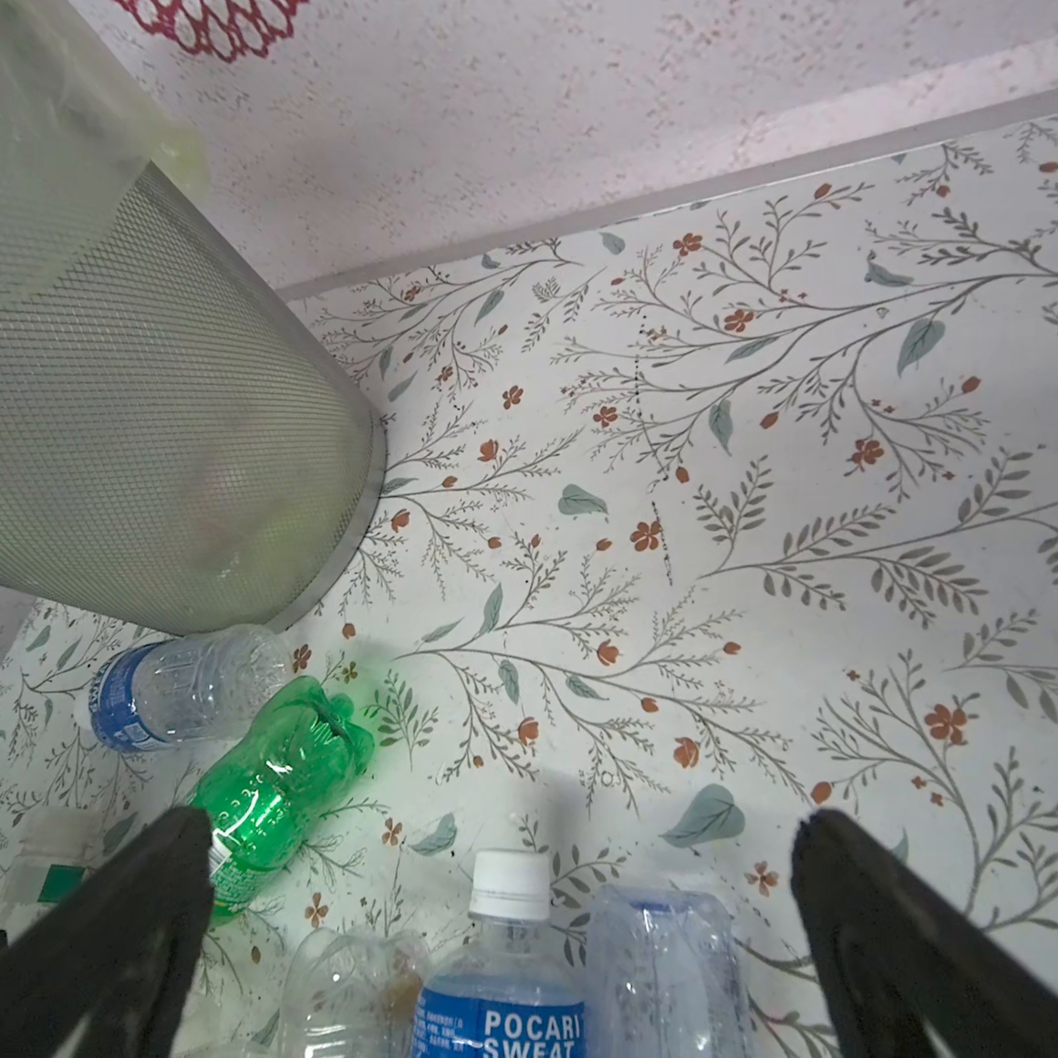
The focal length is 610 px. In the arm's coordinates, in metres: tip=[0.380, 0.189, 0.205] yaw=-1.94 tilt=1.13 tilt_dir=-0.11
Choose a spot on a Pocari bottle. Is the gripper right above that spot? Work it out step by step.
Pocari bottle: at (176, 690)
Going straight down, the gripper lands at: (753, 910)
Gap right in the picture ≈ -0.291 m
Gap up in the picture ≈ 0.103 m
Picture right, in the arm's axes = (cos(yaw), sin(yaw)) = (cos(-1.94), sin(-1.94)) = (-0.361, -0.933)
Picture up, in the arm's axes = (-sin(yaw), cos(yaw)) = (0.933, -0.361)
Move = gap right × picture right + gap up × picture up = -0.291 × (-0.361, -0.933) + 0.103 × (0.933, -0.361) = (0.201, 0.234) m
New position = tip + move = (0.380, 0.189) + (0.201, 0.234) = (0.581, 0.423) m
Distance to move = √(0.201² + 0.234²) = 0.308 m
Lined up (within 0.02 m)? 0.308 ≥ 0.02, so no
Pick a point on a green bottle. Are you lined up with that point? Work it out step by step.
Green bottle: at (297, 763)
Going straight down, the gripper lands at: (753, 910)
Gap right in the picture ≈ -0.200 m
Gap up in the picture ≈ 0.060 m
Picture right, in the arm's axes = (cos(yaw), sin(yaw)) = (cos(-1.94), sin(-1.94)) = (-0.361, -0.933)
Picture up, in the arm's axes = (-sin(yaw), cos(yaw)) = (0.933, -0.361)
Move = gap right × picture right + gap up × picture up = -0.200 × (-0.361, -0.933) + 0.060 × (0.933, -0.361) = (0.128, 0.165) m
New position = tip + move = (0.380, 0.189) + (0.128, 0.165) = (0.508, 0.354) m
Distance to move = √(0.128² + 0.165²) = 0.209 m
Lined up (within 0.02 m)? 0.209 ≥ 0.02, so no
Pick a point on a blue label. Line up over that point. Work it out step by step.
Blue label: at (461, 1025)
Going straight down, the gripper lands at: (753, 910)
Gap right in the picture ≈ -0.088 m
Gap up in the picture ≈ -0.032 m
Picture right, in the arm's axes = (cos(yaw), sin(yaw)) = (cos(-1.94), sin(-1.94)) = (-0.361, -0.933)
Picture up, in the arm's axes = (-sin(yaw), cos(yaw)) = (0.933, -0.361)
Move = gap right × picture right + gap up × picture up = -0.088 × (-0.361, -0.933) + (-0.032) × (0.933, -0.361) = (0.002, 0.094) m
New position = tip + move = (0.380, 0.189) + (0.002, 0.094) = (0.382, 0.283) m
Distance to move = √(0.002² + 0.094²) = 0.094 m
Already lined up (within 0.02 m)? 0.094 ≥ 0.02, so no
